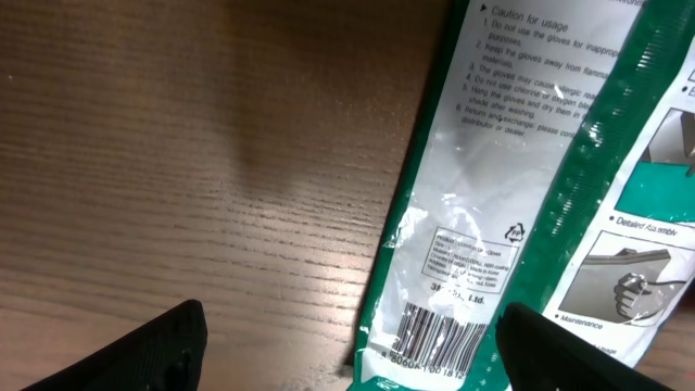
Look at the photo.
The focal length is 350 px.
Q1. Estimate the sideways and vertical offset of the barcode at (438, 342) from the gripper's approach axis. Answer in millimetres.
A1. Right: 39 mm, down: 51 mm.

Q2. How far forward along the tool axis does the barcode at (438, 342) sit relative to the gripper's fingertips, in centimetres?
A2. Approx. 3.8 cm.

